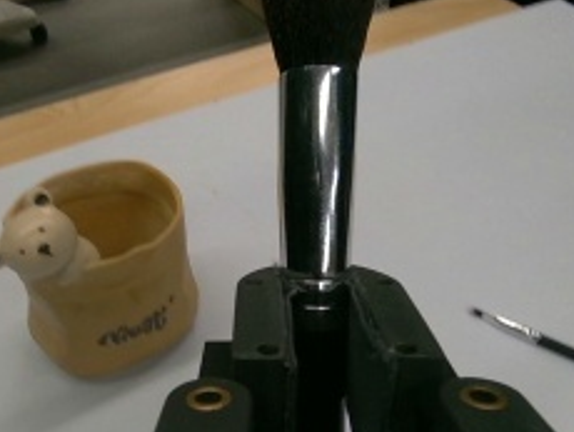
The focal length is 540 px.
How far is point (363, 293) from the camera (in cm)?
8.8
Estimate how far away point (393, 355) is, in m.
0.074
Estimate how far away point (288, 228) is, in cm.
8.5
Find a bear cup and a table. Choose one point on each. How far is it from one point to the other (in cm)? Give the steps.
Bear cup: at (103, 275), depth: about 22.3 cm
Table: at (542, 143), depth: about 39.7 cm
Difference in the image plane: about 29.0 cm
Depth difference = 39.7 - 22.3 = 17.4 cm
Total distance = sqrt(difference in the image plane^2 + depth difference^2) = sqrt(29.0^2 + 17.4^2) = 33.8 cm
